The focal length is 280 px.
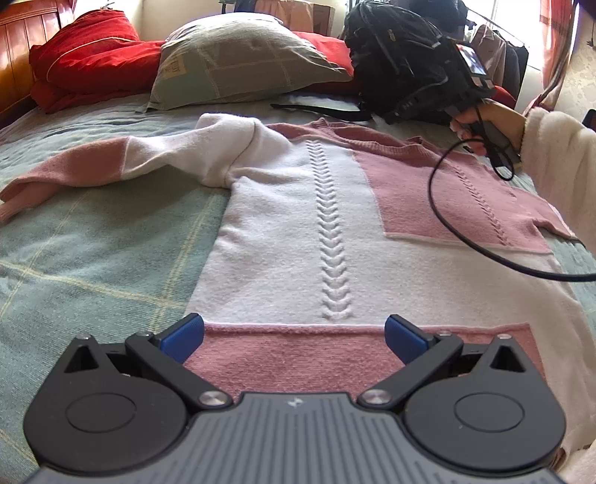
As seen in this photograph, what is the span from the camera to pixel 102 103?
53.6cm

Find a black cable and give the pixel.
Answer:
(455,232)

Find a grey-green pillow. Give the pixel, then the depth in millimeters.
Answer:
(238, 59), 491 millimeters

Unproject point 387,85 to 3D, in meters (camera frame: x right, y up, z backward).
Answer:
(0.199, 0.353, -0.494)

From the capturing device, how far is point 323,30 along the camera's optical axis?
136.9 centimetres

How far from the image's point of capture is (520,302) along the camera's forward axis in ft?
0.673

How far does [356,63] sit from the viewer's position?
20.98 inches

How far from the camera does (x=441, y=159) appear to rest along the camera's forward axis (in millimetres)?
393

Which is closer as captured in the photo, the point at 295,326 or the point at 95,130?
the point at 295,326

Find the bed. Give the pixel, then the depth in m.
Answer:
(74, 261), 0.186 m

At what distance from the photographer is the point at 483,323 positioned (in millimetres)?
185

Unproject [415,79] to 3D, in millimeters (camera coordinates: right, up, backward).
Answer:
(247, 352, -451)

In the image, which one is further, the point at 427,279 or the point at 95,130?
the point at 95,130

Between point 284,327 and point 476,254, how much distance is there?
0.214 metres

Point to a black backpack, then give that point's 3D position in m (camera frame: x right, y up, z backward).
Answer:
[395,59], at (0.215, 0.406, -0.458)

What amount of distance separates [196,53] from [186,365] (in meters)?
0.635

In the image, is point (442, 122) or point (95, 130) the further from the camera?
point (442, 122)

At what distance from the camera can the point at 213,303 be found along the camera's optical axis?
177mm

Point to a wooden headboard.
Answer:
(23,48)

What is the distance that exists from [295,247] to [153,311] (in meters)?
0.119

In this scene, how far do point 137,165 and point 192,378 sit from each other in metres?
0.260

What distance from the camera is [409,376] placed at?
6.6cm
